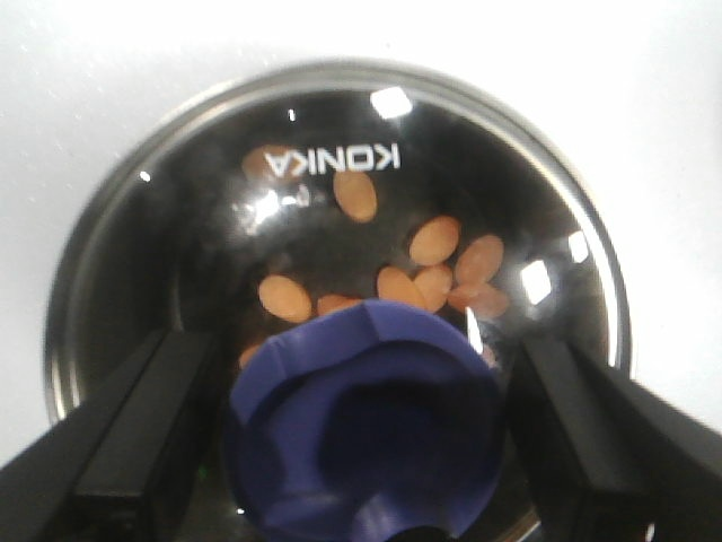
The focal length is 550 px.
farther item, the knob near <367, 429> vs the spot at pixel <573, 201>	The spot at pixel <573, 201>.
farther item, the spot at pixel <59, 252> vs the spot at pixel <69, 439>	The spot at pixel <59, 252>.
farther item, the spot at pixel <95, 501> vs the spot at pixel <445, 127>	The spot at pixel <445, 127>.
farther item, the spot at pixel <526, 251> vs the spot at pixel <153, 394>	The spot at pixel <526, 251>.
